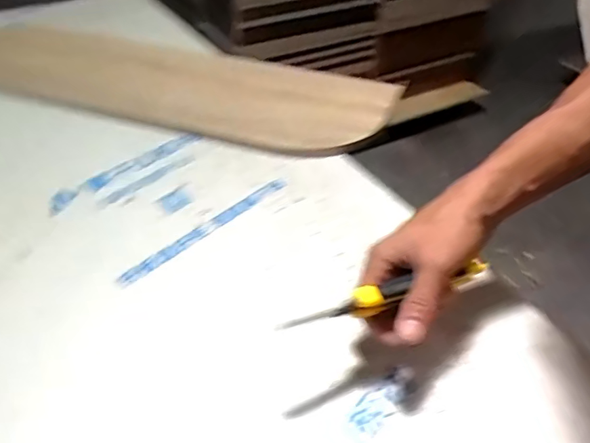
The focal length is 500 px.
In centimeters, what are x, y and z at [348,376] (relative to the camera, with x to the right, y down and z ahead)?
(4.4, 12.8, 41.1)

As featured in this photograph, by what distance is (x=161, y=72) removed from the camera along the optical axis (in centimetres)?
81.6

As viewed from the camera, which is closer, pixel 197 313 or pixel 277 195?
pixel 197 313

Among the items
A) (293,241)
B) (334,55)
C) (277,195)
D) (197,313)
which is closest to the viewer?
(197,313)

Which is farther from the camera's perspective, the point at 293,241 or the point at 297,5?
the point at 297,5

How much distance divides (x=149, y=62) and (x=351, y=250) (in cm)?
53.8

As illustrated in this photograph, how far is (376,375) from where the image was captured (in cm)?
41.2

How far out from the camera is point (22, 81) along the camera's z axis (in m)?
0.749

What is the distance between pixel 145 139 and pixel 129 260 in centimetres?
22.8

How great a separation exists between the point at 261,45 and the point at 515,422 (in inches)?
64.12

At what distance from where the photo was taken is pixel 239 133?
2.215ft

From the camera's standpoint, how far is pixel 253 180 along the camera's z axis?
23.88 inches

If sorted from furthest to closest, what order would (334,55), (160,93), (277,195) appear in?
(334,55) > (160,93) > (277,195)

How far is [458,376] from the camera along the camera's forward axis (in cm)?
41.0

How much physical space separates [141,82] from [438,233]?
1.902ft

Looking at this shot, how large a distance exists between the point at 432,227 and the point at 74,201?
0.409m

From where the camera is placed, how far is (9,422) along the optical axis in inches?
14.57

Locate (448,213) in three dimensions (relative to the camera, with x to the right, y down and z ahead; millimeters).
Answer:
(115, -6, 378)

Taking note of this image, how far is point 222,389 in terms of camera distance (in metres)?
0.414

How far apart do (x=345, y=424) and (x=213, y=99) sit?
20.26 inches

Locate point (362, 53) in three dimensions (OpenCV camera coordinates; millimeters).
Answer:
(274, -685, 2038)

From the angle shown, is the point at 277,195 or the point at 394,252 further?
the point at 277,195

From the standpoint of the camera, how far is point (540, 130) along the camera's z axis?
400 mm
